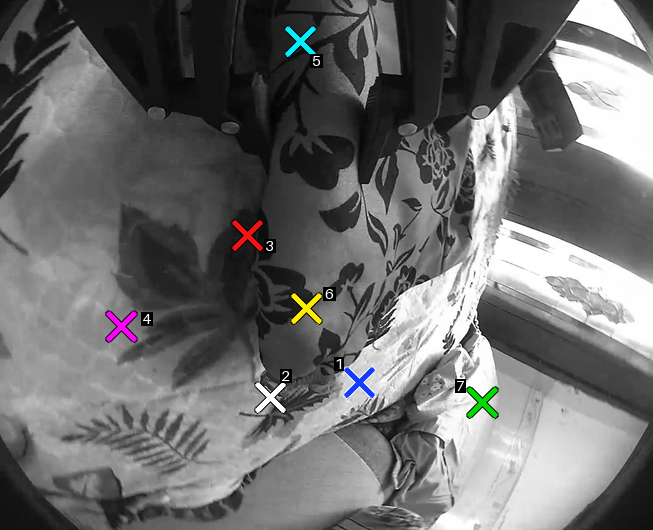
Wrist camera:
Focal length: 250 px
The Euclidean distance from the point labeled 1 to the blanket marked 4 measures 333 millimeters.
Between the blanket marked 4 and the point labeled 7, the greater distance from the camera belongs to the point labeled 7.
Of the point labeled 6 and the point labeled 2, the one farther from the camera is the point labeled 2.
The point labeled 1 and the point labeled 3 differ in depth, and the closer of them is the point labeled 3.
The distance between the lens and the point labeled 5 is 78 millimeters.
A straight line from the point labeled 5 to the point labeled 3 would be 114 millimeters long.
